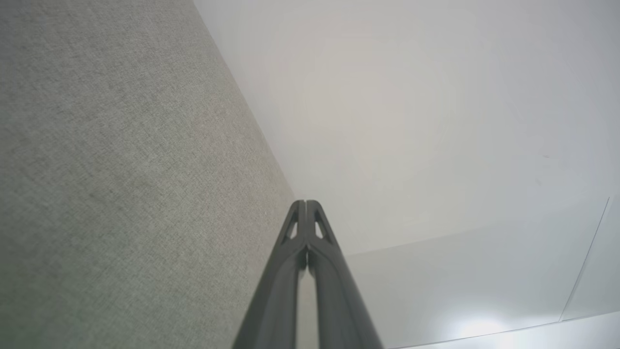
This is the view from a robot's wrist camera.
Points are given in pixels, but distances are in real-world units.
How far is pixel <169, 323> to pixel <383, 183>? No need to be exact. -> 621 mm
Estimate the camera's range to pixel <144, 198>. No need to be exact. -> 167 mm
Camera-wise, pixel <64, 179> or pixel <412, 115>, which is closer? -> pixel <64, 179>
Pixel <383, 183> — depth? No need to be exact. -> 691 mm
